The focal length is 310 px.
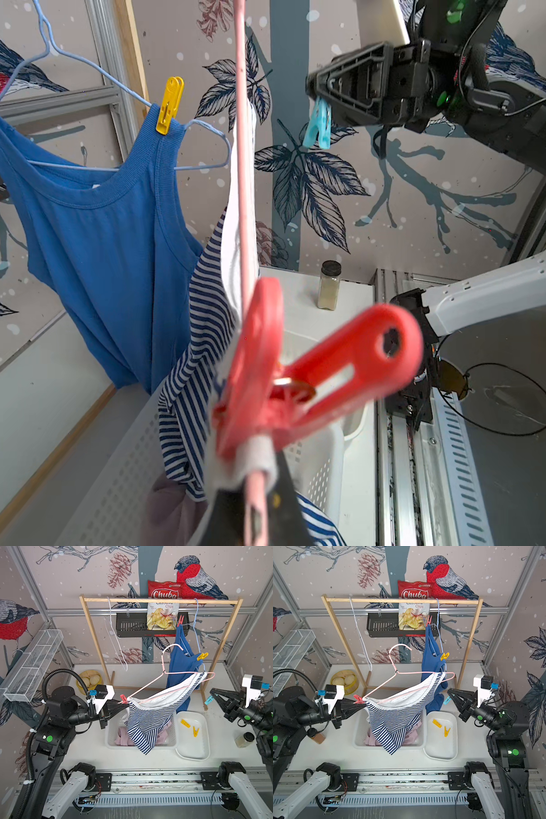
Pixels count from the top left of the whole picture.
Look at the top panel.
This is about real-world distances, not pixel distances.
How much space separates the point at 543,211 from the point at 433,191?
204 mm

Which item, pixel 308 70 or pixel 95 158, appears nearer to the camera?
pixel 308 70

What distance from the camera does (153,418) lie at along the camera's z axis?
415 mm

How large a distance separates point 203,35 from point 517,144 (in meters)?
0.644

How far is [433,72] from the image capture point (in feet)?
1.084

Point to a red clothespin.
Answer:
[310, 374]

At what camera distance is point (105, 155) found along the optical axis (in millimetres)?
815

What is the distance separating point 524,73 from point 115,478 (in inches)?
35.11

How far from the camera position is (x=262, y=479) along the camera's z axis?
0.221ft

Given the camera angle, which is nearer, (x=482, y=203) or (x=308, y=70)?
(x=308, y=70)

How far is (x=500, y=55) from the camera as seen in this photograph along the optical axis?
1.930 ft

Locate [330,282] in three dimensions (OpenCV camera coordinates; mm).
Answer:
(124, 19, 696)

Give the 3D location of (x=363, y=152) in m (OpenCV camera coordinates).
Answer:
(0.205, -0.264, 0.728)

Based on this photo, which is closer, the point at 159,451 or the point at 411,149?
the point at 159,451

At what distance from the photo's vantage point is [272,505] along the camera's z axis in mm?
65

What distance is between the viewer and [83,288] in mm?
450

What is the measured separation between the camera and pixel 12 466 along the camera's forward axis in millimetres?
442

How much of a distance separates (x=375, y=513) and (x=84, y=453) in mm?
435
